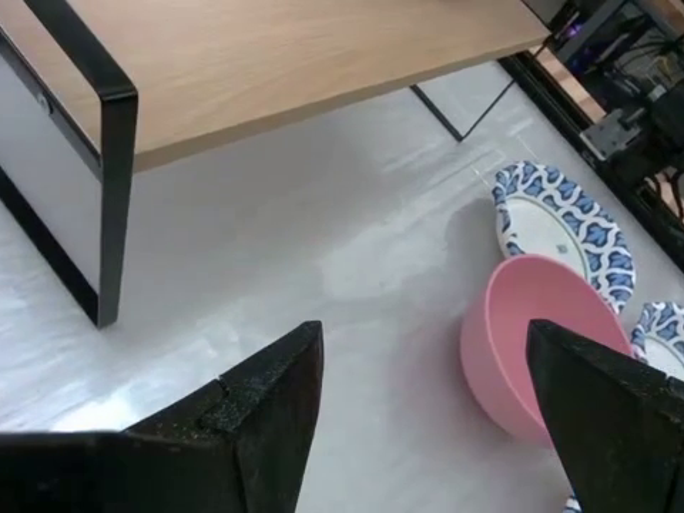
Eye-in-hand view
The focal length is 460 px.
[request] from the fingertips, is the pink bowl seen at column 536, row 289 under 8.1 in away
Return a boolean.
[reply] false
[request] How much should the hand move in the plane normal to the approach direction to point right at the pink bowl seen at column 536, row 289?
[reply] 4.7 in right and 4.0 in down
